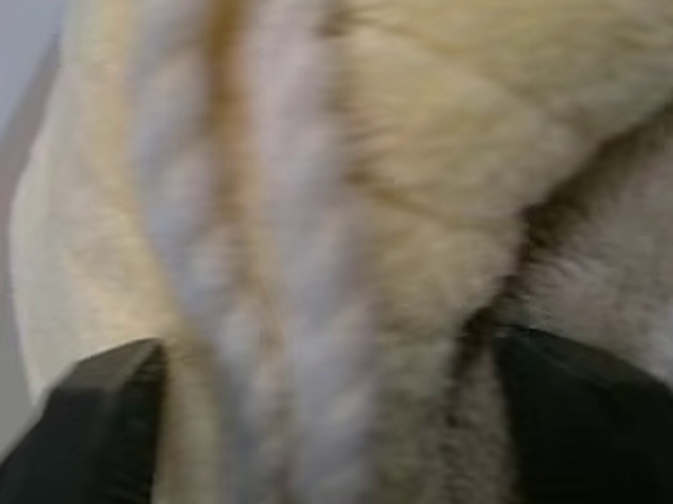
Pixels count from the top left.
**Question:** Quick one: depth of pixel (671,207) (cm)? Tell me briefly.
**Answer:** The z-distance from the camera to pixel (671,207) is 9.5cm.

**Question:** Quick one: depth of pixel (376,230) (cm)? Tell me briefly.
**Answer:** The z-distance from the camera to pixel (376,230) is 8.4cm.

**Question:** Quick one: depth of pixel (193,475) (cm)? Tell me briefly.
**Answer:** The z-distance from the camera to pixel (193,475) is 9.1cm.

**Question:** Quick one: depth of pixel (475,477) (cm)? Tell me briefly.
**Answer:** The z-distance from the camera to pixel (475,477) is 9.5cm.

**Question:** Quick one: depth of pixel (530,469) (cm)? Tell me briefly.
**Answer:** The z-distance from the camera to pixel (530,469) is 8.4cm.

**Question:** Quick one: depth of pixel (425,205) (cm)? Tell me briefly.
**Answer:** The z-distance from the camera to pixel (425,205) is 8.4cm.

